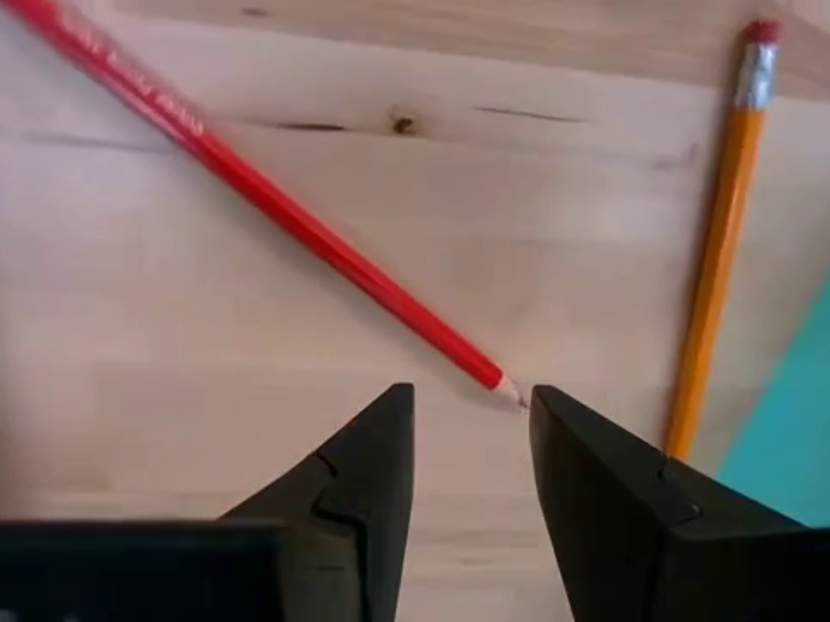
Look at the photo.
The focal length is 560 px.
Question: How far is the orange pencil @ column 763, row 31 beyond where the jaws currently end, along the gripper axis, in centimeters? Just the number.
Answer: 5.2

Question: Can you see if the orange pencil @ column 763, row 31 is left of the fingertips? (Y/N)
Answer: N

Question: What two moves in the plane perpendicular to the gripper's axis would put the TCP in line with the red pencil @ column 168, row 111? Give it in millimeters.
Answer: 71 to the left, 56 up

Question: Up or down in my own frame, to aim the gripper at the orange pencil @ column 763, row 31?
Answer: up

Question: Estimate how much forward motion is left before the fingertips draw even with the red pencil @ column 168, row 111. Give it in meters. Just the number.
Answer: 0.041

